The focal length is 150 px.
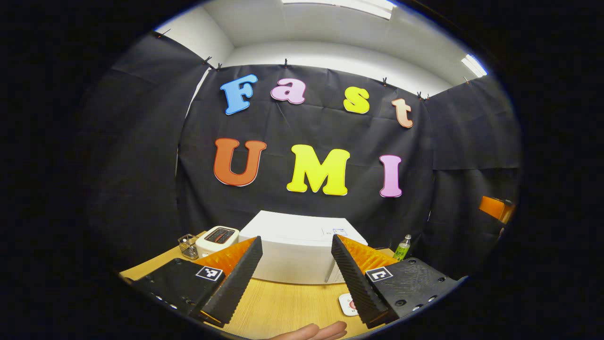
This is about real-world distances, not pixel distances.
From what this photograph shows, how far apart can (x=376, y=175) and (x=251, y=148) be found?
2.430ft

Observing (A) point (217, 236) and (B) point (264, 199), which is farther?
(B) point (264, 199)

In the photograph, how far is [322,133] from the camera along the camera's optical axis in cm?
83.5

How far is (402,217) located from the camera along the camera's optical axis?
768mm

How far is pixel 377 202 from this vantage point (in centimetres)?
78.5

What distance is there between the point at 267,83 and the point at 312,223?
0.981 meters

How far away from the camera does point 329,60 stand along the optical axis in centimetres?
90.4

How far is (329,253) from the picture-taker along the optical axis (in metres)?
0.376

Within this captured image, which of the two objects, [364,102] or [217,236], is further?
[364,102]

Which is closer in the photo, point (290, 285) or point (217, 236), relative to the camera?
point (290, 285)

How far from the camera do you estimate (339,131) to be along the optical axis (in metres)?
0.837

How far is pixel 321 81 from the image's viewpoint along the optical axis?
0.853m

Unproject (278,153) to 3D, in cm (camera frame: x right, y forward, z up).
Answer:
(-11.6, 81.6, 11.7)

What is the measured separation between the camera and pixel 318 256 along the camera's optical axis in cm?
37.6

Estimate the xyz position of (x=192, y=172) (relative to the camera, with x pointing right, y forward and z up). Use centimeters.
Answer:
(-67.4, 77.8, -0.4)

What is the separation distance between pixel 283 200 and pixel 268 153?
30.3cm

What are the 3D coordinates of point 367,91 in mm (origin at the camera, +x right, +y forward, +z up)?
(487, 863, 659)

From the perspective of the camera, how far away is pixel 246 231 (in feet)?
1.319

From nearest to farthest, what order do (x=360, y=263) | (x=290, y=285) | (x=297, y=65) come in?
(x=360, y=263), (x=290, y=285), (x=297, y=65)

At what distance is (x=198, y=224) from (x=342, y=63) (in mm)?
1774

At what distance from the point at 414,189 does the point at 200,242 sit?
46.06 inches

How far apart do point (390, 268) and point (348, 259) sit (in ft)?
0.121

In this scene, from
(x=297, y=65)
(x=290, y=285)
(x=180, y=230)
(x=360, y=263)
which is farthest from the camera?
(x=297, y=65)
